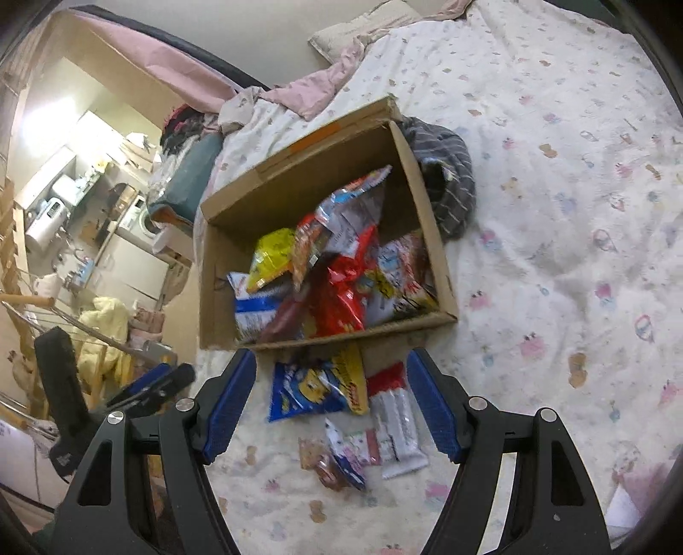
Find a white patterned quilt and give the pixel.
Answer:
(555, 214)

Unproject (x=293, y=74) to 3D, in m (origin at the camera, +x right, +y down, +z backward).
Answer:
(-0.222, -1.244, -1.184)

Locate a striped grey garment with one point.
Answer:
(448, 184)

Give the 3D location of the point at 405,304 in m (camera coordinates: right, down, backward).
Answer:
(0.063, 0.017, -0.216)

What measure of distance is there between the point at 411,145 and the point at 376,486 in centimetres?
37.7

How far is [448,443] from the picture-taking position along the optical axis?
0.065m

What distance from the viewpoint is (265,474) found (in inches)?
9.73

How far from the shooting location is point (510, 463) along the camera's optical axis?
0.128 meters

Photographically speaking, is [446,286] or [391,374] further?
[391,374]

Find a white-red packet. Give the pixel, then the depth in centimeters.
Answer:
(397, 423), 20.8 centimeters

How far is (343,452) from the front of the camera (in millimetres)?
203

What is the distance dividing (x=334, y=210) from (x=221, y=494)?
39.6cm

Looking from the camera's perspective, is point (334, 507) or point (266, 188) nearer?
point (334, 507)

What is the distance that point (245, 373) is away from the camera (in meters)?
0.101

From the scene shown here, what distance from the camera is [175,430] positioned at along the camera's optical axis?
6.0 cm

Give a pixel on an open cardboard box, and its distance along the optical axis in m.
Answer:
(431, 239), 0.176 m

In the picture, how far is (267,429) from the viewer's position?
281 mm

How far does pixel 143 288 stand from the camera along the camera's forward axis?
216.0 cm

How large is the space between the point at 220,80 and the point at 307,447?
4.212 ft

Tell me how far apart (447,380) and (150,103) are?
6.307 feet

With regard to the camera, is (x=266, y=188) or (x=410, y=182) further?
(x=266, y=188)

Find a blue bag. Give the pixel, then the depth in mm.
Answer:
[307,389], 238 mm
